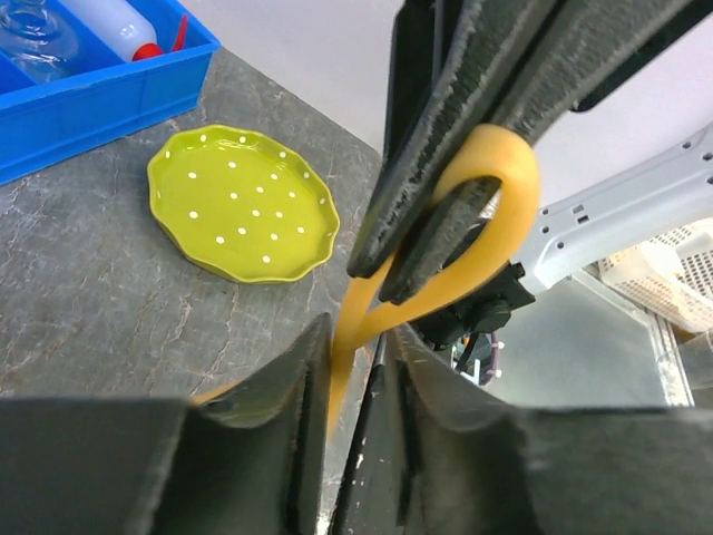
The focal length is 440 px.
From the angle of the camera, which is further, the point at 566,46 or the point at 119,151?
the point at 119,151

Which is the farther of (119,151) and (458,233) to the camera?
(119,151)

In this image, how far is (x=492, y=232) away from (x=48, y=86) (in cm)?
36.3

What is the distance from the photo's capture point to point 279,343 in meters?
0.400

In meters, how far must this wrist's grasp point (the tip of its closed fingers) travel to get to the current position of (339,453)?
0.267

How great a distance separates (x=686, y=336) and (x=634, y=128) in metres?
0.499

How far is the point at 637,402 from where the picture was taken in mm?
649

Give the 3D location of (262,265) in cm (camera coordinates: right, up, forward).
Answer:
(-9.7, 0.3, 42.2)

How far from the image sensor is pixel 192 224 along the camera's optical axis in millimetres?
405

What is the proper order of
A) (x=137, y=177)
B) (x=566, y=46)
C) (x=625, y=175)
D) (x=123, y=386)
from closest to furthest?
(x=566, y=46)
(x=123, y=386)
(x=625, y=175)
(x=137, y=177)

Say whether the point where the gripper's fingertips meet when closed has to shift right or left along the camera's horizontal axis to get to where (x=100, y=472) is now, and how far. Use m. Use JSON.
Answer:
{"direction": "left", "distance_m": 0.017}

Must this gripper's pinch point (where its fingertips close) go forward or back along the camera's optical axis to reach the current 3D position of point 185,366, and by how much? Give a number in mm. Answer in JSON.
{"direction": "forward", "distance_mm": 198}

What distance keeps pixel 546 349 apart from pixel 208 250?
46.2 cm

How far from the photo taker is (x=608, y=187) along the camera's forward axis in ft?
1.154

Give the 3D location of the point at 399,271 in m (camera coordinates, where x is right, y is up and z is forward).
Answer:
(0.007, 0.000, 0.087)

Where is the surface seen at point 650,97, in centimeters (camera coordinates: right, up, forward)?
(36.9, 22.0, 55.5)

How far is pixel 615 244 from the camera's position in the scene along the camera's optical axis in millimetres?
354

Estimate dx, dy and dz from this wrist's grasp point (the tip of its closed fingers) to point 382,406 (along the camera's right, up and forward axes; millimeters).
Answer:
(21, -114, 272)

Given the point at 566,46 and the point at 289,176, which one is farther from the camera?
the point at 289,176

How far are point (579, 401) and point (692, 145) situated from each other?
1.219ft

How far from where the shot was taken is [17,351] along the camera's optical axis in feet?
0.970

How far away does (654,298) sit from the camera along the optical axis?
0.790 meters

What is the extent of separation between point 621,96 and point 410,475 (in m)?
0.643

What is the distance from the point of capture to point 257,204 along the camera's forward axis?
0.459m

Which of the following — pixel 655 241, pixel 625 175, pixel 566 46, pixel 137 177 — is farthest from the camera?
pixel 655 241

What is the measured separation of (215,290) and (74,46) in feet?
0.815

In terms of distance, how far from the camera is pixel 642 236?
34.8 cm
